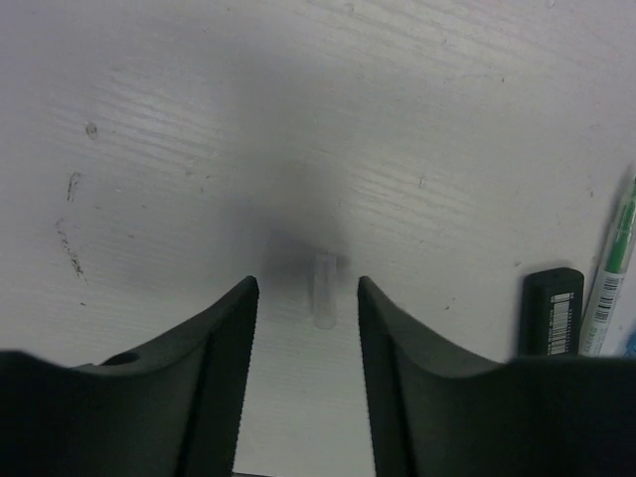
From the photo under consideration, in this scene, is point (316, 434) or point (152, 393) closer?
point (152, 393)

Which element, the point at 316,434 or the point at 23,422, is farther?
the point at 316,434

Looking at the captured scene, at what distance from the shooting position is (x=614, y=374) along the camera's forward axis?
0.111 feet

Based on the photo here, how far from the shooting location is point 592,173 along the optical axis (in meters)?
0.153

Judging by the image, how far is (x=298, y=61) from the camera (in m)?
0.126

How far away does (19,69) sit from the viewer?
4.71 inches

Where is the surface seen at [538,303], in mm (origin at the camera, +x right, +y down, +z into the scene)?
(93, 27, 168)

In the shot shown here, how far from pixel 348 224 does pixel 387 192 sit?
0.76 inches

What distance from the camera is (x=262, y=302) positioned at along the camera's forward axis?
0.544ft

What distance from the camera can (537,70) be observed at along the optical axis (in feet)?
0.439

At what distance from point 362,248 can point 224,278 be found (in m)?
0.058

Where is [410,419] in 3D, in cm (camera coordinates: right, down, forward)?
(1.5, 3.0, 6.5)

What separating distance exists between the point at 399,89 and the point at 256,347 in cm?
12.3

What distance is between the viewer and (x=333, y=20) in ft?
0.399

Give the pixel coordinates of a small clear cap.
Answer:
[325, 289]

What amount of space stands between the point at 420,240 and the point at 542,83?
7.1 cm

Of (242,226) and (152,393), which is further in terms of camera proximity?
(242,226)

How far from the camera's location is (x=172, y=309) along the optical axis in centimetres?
16.3
